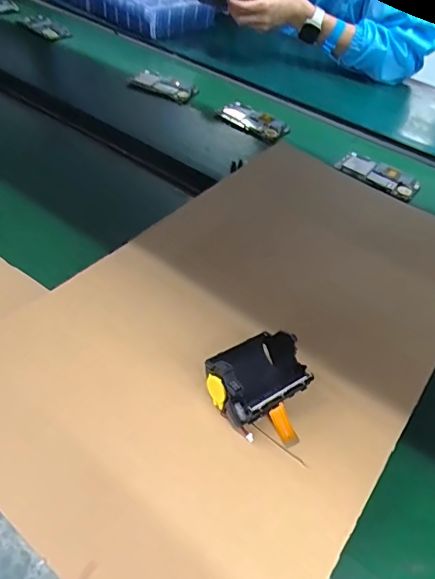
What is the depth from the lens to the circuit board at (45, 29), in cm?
88.4
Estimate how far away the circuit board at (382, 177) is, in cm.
68.7
